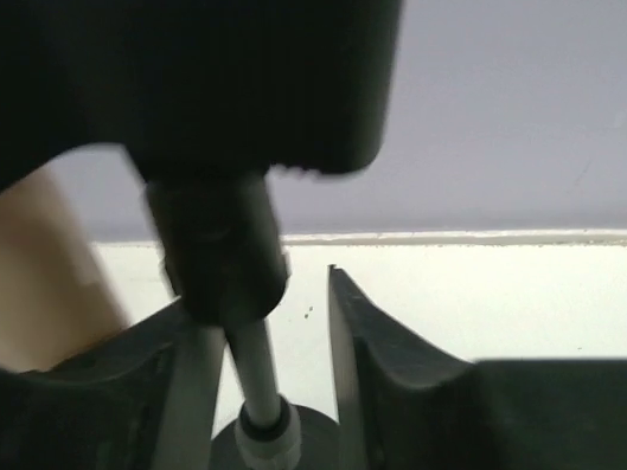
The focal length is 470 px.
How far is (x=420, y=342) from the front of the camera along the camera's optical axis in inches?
3.51

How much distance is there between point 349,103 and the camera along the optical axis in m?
0.060

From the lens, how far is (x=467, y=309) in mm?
376

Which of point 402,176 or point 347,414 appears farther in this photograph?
point 402,176

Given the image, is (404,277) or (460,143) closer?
(460,143)

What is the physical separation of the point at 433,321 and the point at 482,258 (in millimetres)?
84

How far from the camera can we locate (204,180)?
0.237ft

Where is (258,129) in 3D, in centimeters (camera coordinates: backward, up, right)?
(-6.2, 1.4, -0.7)

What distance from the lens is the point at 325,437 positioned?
298mm

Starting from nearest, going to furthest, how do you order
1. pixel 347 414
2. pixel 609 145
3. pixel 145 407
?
pixel 145 407, pixel 347 414, pixel 609 145

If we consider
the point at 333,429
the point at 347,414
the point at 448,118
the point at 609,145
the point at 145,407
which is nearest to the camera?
the point at 145,407

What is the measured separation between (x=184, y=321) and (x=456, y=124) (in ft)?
0.989

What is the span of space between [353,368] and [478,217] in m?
0.372

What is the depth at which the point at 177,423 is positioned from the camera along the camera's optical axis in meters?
0.085

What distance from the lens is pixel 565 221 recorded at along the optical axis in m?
0.434

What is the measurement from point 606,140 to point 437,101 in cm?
14.6

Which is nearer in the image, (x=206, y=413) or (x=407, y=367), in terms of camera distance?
(x=407, y=367)

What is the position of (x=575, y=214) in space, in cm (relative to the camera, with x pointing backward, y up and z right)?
(-42.8, 1.8, 23.9)

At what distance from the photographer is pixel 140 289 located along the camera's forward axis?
0.379 meters

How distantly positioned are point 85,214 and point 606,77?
0.418m

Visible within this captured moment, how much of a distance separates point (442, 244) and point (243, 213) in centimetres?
36.5

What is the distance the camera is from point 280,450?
15.4 centimetres

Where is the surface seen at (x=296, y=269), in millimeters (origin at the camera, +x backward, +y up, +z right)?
(-397, -29, -14)
